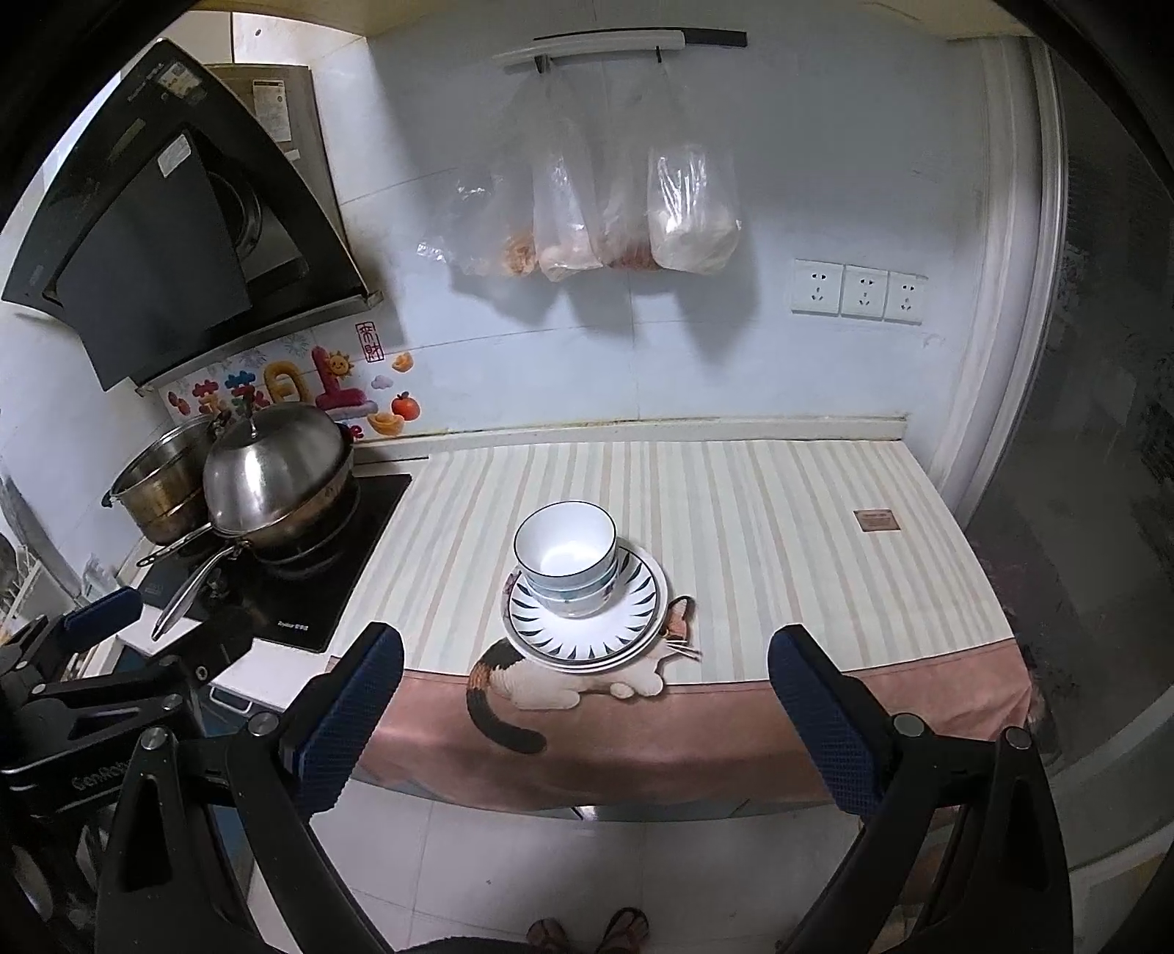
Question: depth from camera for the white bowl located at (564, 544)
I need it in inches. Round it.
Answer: About 21 in from the camera.

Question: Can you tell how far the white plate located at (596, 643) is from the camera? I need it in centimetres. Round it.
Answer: 49 cm.

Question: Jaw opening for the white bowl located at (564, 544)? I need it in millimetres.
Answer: Something like 111 mm.

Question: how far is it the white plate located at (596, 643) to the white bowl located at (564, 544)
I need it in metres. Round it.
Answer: approx 0.12 m

